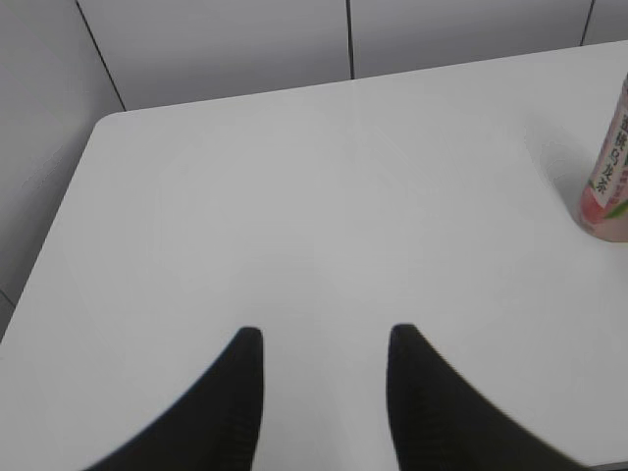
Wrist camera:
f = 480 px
Q1. Under 1000 millimetres from the camera, point 131,24? Write 1 for yes and 0 for no.
A1. 1

Q2. Which one is deeper in the image, point 2,235 or point 586,392?
A2. Point 2,235.

Q3. I'd like the distance from the camera to the bottle located at 607,187. A rough figure will do. Say it as you would aloud.
A3. Four hundred thirty-six millimetres.

Q4. If I'm looking through this camera, how far away is point 367,408? A rough figure will do. Say it as you would aloud.
A4. Three hundred seventy-four millimetres.

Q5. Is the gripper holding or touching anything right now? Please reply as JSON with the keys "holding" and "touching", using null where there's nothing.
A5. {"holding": null, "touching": null}

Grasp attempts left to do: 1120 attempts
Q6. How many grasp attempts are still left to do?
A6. 1120 attempts

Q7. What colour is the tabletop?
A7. White or very pale grey

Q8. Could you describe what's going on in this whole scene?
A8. Two dark gripper fingers reach in from the bottom over a plain, pale tabletop that is mostly empty. At the right edge, a reddish, rounded container with a bit of green on it is partly cut off by the frame. Behind the table are light grey panels with dark seams between them.

